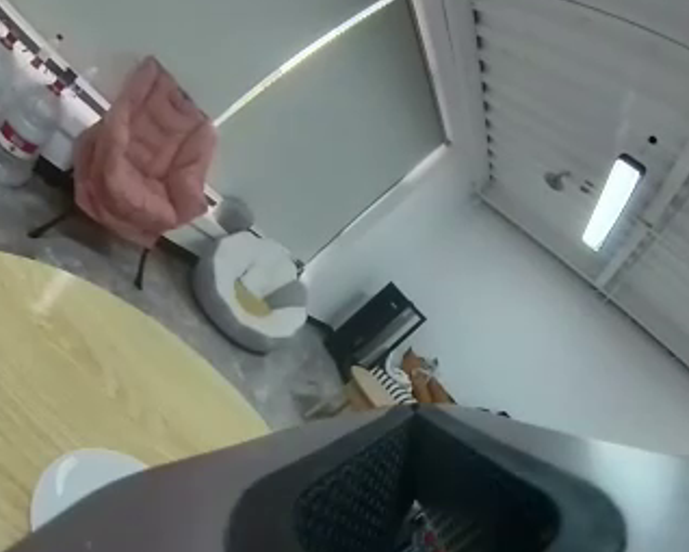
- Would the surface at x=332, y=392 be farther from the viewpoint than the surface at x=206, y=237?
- yes
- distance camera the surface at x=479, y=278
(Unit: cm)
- approx. 328 centimetres
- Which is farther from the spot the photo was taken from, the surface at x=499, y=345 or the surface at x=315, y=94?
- the surface at x=499, y=345
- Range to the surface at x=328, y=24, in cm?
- approx. 177 centimetres
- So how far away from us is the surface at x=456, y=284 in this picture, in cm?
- approx. 335 centimetres
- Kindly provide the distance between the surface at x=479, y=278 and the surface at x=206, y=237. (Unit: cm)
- approx. 262 centimetres
